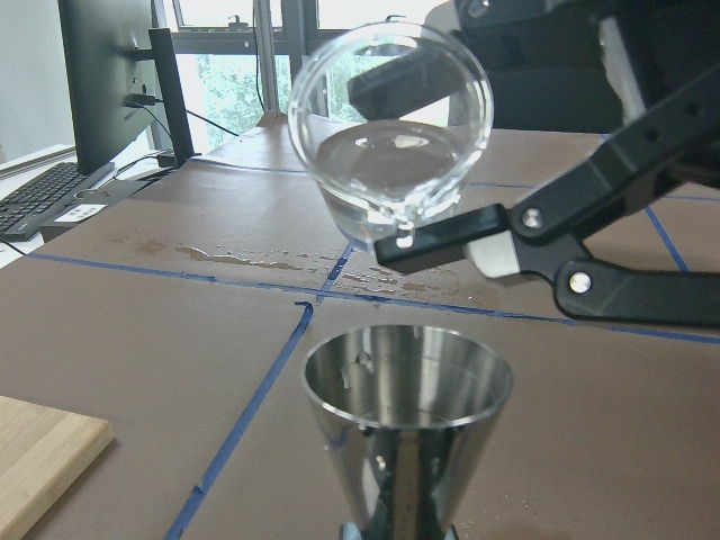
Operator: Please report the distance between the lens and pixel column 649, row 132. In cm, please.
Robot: 12.0 cm
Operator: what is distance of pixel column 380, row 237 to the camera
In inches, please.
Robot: 6.2 in
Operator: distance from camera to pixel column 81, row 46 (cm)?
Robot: 78.5 cm
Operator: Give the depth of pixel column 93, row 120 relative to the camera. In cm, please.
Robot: 84.4 cm
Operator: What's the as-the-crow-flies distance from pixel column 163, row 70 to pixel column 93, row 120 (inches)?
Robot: 9.2 in
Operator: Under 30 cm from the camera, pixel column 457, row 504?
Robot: Yes
